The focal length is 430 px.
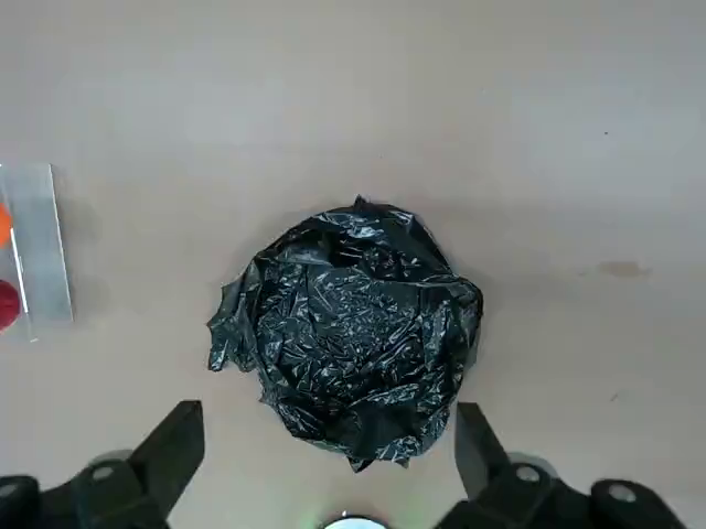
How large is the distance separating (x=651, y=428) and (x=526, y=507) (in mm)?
760

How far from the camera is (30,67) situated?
0.550m

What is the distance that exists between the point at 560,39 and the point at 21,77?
0.695m

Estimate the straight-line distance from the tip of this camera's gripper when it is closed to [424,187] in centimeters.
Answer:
46.8

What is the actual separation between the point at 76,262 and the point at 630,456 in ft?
2.979

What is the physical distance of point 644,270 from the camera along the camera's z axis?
610mm

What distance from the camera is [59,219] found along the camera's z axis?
599mm

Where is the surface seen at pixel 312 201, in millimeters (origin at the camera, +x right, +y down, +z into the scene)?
(-58, -95, 588)

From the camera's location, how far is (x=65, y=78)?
1.815 feet

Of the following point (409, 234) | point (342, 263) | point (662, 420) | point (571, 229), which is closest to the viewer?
point (342, 263)

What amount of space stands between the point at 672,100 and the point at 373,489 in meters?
0.717

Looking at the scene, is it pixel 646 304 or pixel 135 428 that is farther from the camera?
pixel 135 428

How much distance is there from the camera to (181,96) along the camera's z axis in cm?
55.7

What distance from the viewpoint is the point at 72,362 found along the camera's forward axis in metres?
0.655

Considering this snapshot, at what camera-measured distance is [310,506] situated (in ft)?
2.360

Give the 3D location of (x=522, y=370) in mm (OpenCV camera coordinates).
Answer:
(255, 153, 651)

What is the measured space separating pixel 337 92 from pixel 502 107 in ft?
0.710

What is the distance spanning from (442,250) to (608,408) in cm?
37.2

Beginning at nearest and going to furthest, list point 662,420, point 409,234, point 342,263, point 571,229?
1. point 342,263
2. point 409,234
3. point 571,229
4. point 662,420

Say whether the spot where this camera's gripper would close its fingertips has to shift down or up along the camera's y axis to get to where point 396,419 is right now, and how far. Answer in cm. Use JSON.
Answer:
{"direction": "down", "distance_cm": 16.4}

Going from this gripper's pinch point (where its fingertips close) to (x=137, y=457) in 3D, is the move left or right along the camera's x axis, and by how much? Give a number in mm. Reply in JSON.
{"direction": "left", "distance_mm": 47}

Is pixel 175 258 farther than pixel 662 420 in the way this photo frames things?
No

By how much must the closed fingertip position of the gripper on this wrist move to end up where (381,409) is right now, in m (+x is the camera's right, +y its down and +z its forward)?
(0.047, 0.153, 0.471)

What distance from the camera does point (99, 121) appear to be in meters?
0.566

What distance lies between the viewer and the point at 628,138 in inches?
22.20

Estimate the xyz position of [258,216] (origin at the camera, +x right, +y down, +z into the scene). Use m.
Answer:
(-0.133, -0.075, 0.594)

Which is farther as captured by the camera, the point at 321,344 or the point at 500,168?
the point at 321,344
